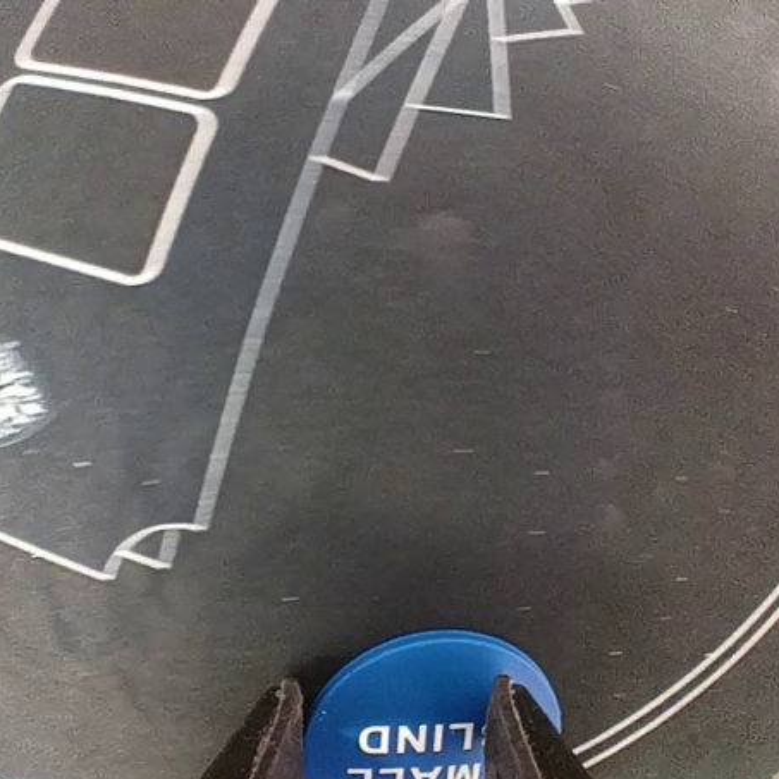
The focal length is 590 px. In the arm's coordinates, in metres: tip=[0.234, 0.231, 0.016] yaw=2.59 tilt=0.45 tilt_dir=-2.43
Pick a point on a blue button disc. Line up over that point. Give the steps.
Blue button disc: at (396, 757)
Where the gripper would land: (395, 712)
Offset right in the picture ≈ -0.001 m
Offset up in the picture ≈ -0.006 m
Picture right, in the arm's axes = (cos(yaw), sin(yaw)) = (cos(2.59), sin(2.59)) = (-0.852, 0.524)
Picture up, in the arm's axes = (-sin(yaw), cos(yaw)) = (-0.524, -0.852)
Move = offset right × picture right + offset up × picture up = -0.001 × (-0.852, 0.524) + (-0.006) × (-0.524, -0.852) = (0.004, 0.005) m
Goal = tip + move = (0.234, 0.231) + (0.004, 0.005) = (0.238, 0.236) m
Length of the move = √(0.004² + 0.005²) = 0.006 m
Lined up before the move (within 0.02 m)? 0.006 < 0.02, so yes
